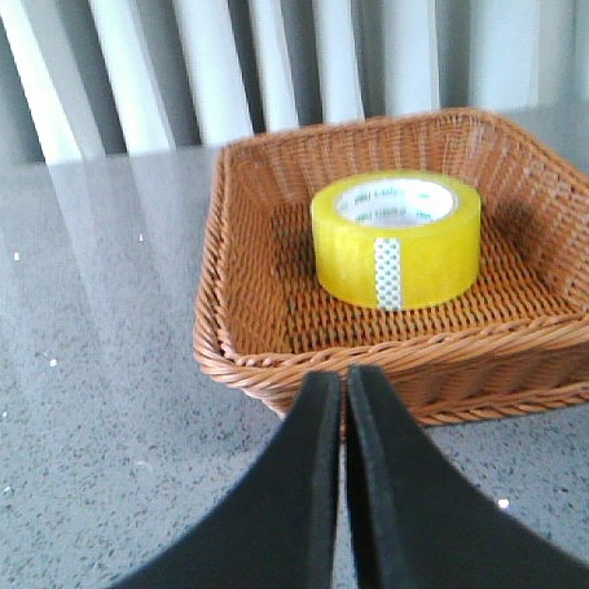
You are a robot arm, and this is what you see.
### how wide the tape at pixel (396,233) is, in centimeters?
10.3 cm.

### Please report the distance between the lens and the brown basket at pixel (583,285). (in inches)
14.6 in.

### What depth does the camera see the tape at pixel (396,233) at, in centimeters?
36.7 cm.

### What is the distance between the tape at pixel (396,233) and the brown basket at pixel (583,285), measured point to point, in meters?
0.113 m.

